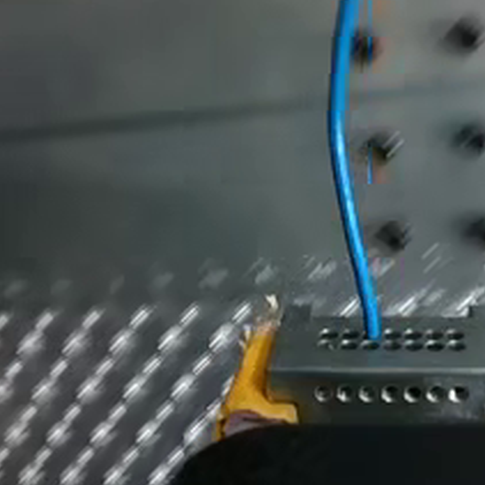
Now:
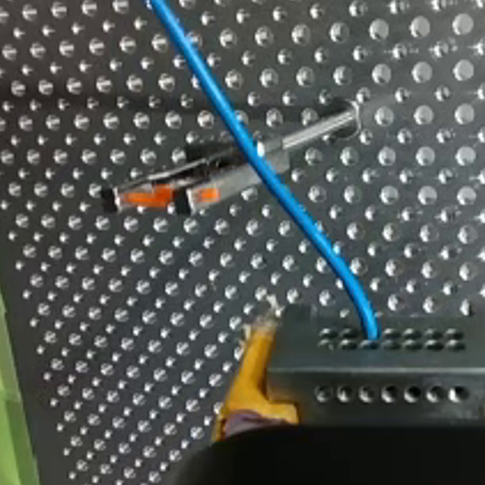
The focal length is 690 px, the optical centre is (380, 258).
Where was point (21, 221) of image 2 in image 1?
out of view
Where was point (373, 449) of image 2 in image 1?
on the gripper
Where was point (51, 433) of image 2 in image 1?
out of view
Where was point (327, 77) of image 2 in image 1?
out of view
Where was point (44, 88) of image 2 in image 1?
out of view
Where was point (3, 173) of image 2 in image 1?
out of view
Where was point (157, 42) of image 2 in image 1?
out of view
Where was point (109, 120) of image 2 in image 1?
out of view
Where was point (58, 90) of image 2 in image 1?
out of view
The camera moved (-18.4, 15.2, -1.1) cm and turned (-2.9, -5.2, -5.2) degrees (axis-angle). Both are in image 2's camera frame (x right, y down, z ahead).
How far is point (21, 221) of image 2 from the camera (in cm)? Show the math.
Match in image 1: out of view, so can't triangulate
Depth by eye ≈ 43.5 cm
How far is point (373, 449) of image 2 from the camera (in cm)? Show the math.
Match in image 1: it moves with the camera, so can't triangulate
Depth by eye ≈ 8.1 cm
